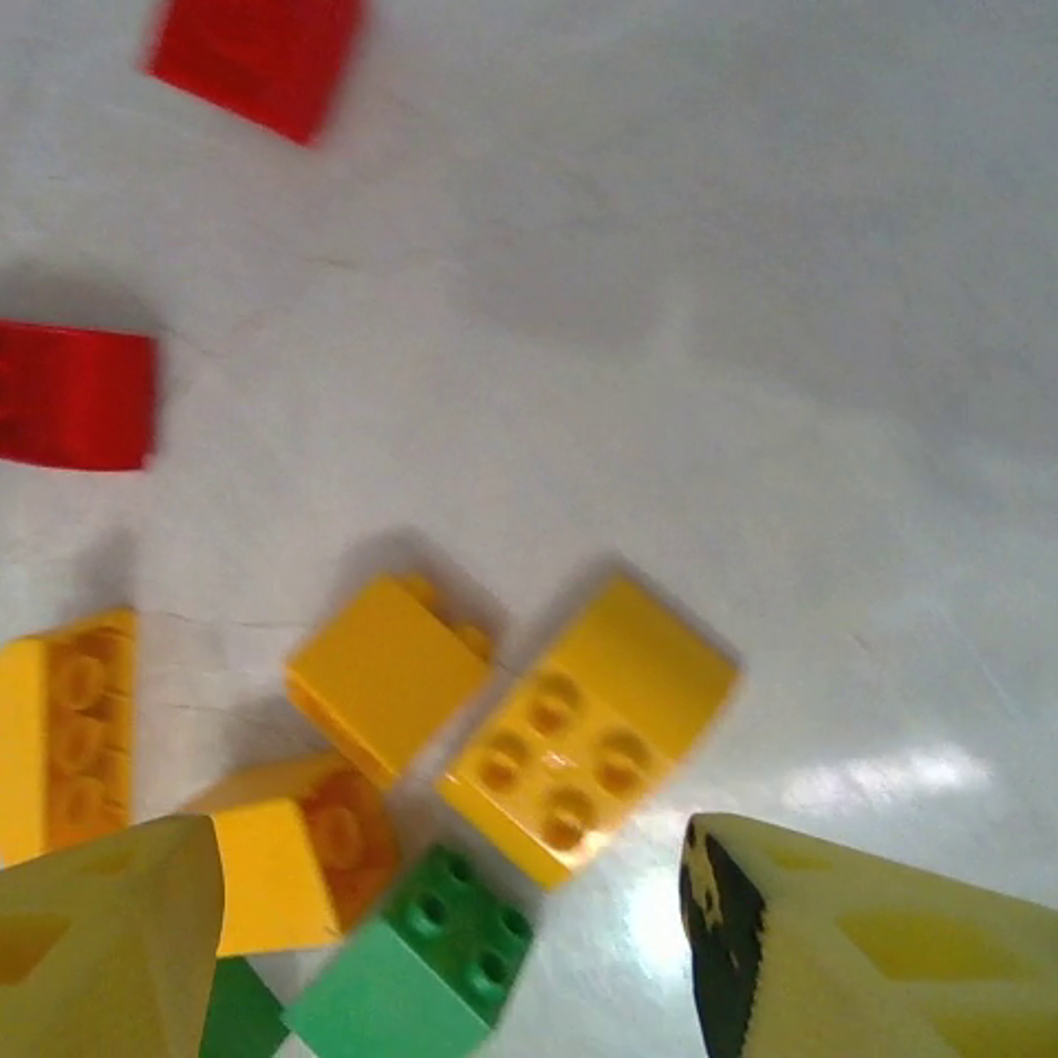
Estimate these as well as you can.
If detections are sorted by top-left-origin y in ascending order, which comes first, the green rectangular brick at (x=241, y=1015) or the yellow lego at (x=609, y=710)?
The yellow lego.

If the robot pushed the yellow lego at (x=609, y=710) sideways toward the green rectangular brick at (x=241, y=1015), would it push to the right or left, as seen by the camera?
Left.

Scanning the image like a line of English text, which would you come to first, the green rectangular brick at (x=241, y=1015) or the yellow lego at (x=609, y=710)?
The green rectangular brick.

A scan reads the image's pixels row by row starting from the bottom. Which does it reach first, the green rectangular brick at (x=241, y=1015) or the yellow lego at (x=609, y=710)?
The green rectangular brick.

